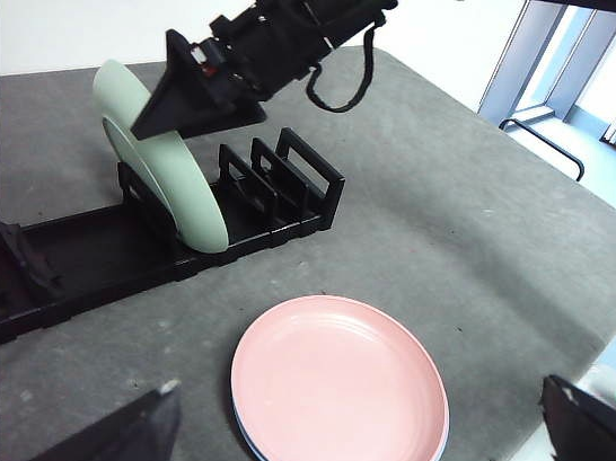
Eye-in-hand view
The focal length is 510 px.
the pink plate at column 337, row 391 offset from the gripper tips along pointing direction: 12.2 inches.
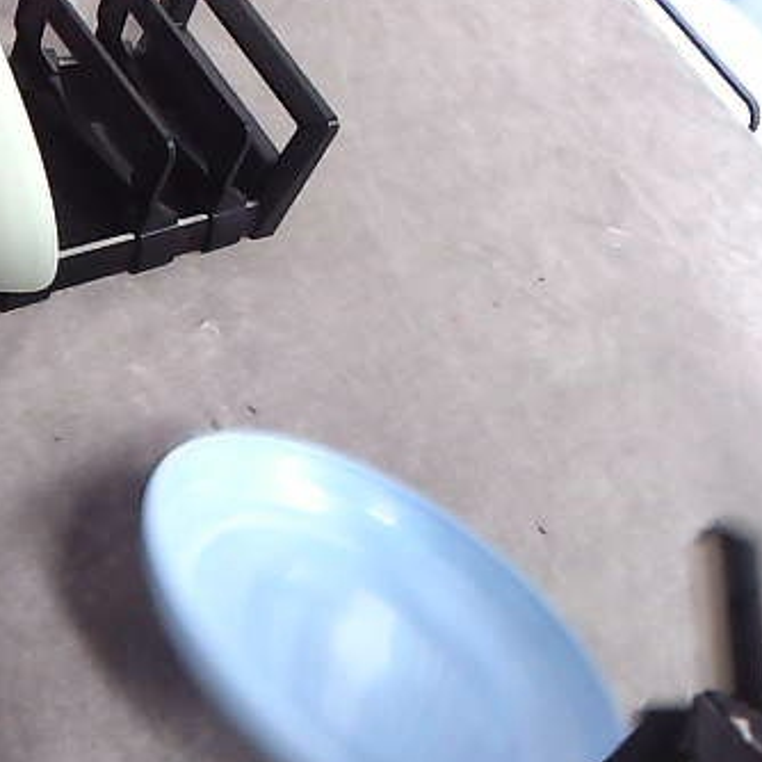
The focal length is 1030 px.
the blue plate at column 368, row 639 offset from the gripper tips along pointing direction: 10.8 inches.
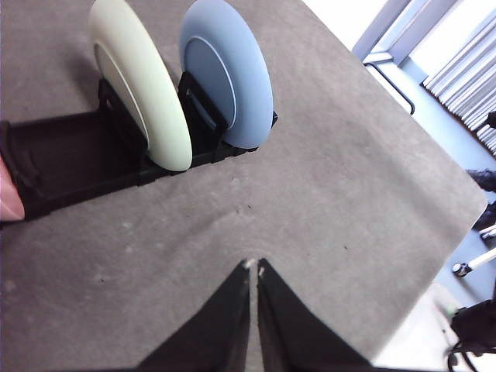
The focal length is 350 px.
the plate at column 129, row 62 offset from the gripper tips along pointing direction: 8.9 inches.
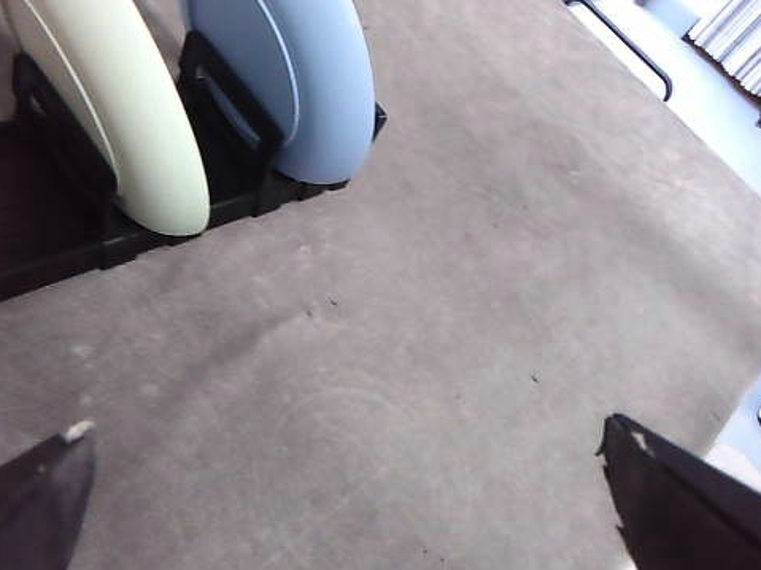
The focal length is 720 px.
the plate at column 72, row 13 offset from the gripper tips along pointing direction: 8.7 inches.
